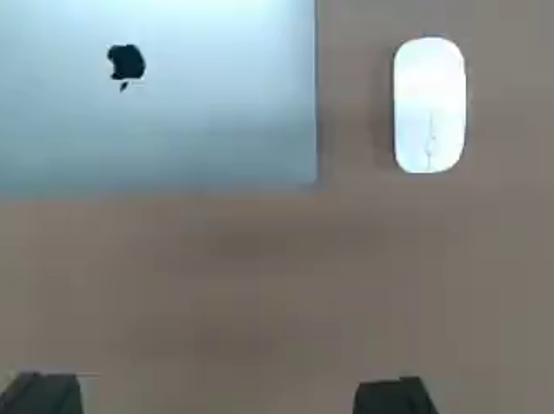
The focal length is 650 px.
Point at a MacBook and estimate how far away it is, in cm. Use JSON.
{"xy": [125, 60], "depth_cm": 52.0}
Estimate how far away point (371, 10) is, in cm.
51.9
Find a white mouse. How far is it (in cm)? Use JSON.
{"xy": [428, 105], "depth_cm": 52.6}
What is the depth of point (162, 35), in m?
0.52
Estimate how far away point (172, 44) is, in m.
0.52
